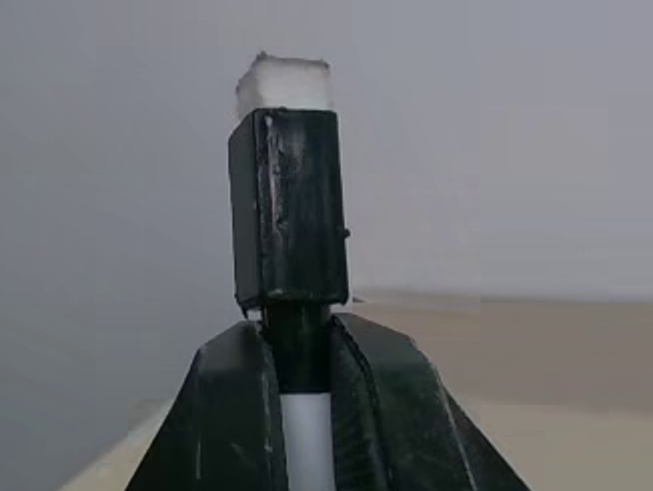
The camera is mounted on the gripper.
[request] The white marker at pixel 289,219 is how far from the camera, in centimetres? Reply in plain English.
[reply] 9.6 centimetres.
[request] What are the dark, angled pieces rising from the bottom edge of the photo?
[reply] Gripper fingers
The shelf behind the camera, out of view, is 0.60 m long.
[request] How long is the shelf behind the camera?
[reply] 0.60 m
[request] What's the range from the camera to the spot at pixel 319,71, in centimetres? Reply in plain English.
[reply] It's about 10.7 centimetres away.
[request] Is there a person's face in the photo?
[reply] No, there is no face in the photo.
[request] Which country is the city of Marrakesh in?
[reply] Marrakesh is in Morocco.
[request] From the camera's point of view, is the spot at pixel 321,163 or the spot at pixel 225,409 farther away? Reply in plain English.
[reply] The spot at pixel 321,163, it's more distant.
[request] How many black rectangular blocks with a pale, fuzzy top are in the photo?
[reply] Just one
[request] what is distance of the spot at pixel 251,225 to the camera
Give it in centimetres. Reply in plain English.
[reply] Roughly 9.7 centimetres from the viewpoint.
